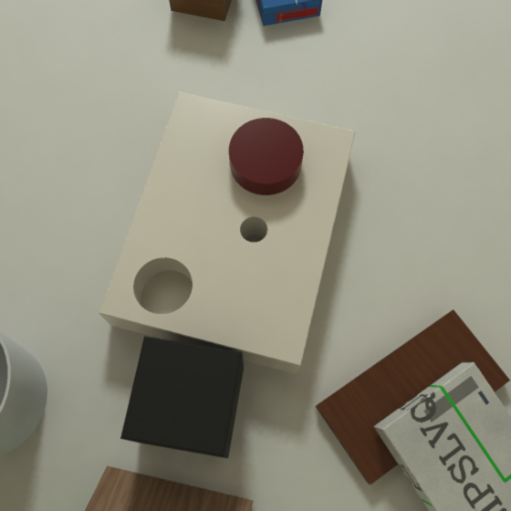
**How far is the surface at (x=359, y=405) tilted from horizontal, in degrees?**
0°

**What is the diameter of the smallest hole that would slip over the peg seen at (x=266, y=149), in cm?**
4.2 centimeters

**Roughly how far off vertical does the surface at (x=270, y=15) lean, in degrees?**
0°

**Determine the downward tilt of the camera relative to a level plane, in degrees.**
70°

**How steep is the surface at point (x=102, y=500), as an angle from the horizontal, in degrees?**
42°

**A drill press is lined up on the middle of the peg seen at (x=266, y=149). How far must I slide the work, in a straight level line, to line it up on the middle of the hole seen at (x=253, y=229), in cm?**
4.3 centimeters

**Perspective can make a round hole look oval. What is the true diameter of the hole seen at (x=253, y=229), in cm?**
1.6 centimeters

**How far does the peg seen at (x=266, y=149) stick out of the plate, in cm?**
1.5 centimeters

